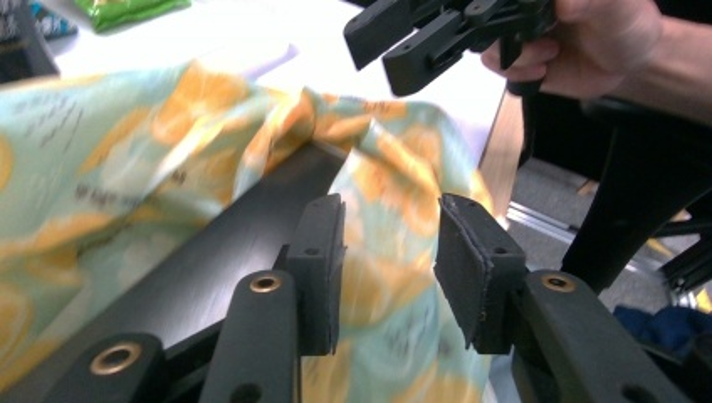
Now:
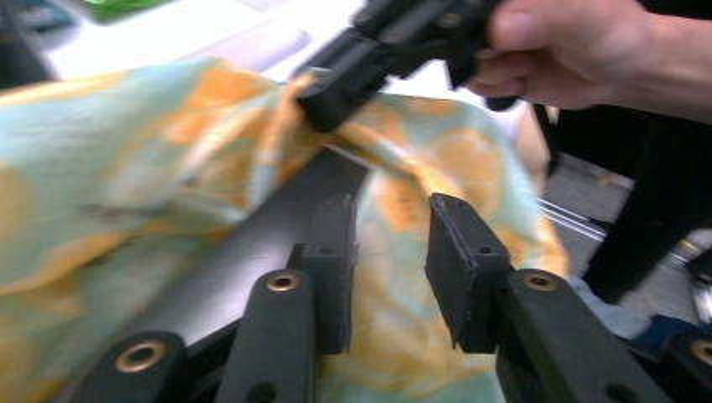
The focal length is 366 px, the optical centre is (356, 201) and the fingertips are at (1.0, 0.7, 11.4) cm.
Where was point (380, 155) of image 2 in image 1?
[368, 153]
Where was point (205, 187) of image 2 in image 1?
[190, 181]
